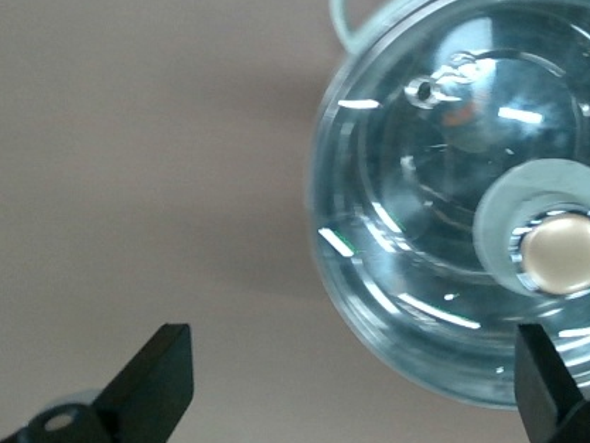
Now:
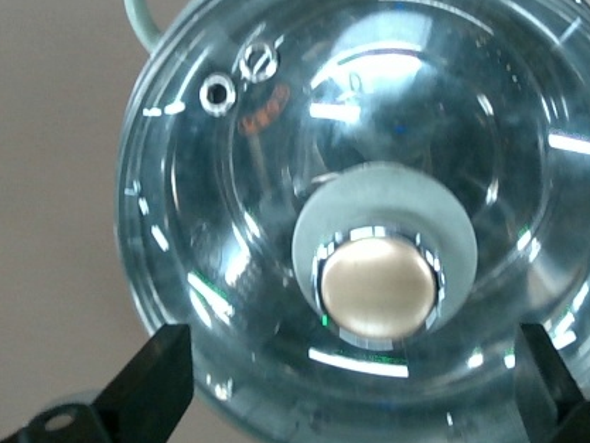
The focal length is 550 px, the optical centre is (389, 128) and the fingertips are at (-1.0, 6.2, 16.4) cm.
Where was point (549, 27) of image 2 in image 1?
out of view
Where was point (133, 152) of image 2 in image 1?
[334, 138]
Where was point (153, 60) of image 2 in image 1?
[359, 57]
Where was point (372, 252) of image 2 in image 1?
[566, 227]
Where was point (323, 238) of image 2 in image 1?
[512, 214]
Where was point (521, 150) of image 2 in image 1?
out of view
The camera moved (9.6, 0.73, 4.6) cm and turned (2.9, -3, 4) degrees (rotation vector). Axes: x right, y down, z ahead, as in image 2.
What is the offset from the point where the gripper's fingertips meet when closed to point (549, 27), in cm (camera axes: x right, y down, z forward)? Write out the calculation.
In image 1: out of view, so can't triangulate
Depth ≈ 23.1 cm
Right of the camera = (x − centre x) × depth / focal length = (549 − 389) × 23.1 / 550 = 6.7 cm
Down from the camera = (y − centre y) × depth / focal length = (27 − 128) × 23.1 / 550 = -4.2 cm
Offset = (right, down, depth) − fingertips = (6.7, -4.2, 23.1) − (-1.0, 6.2, 16.4) = (7.7, -10.4, 6.7) cm
Between the fingers? no
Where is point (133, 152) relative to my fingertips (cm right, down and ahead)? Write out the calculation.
In image 1: (334, 138)
Lens distortion: small
Without the rotation = (334, 138) rotated by (-2.9, 3, -4) degrees = (365, 169)
Parallax in x = 365 − 133 = 232 px
Pixels from centre = 365 − 389 = -24 px
Depth = (focal length × move right − pixels from centre × move ahead) / parallax = (550 × 9.6 − (-24) × 4.6) / 232 = (5280 − (-110.4)) / 232 = 5390.4 / 232 = 23.2 cm
Right of the camera = (x − centre x) × depth / focal length = (133 − 389) × 23.2 / 550 = -10.8 cm
Down from the camera = (y − centre y) × depth / focal length = (152 − 128) × 23.2 / 550 = 1.0 cm
Offset = (right, down, depth) − fingertips = (-10.8, 1.0, 23.2) − (-1.0, 6.2, 16.4) = (-9.8, -5.2, 6.8) cm
Between the fingers? no
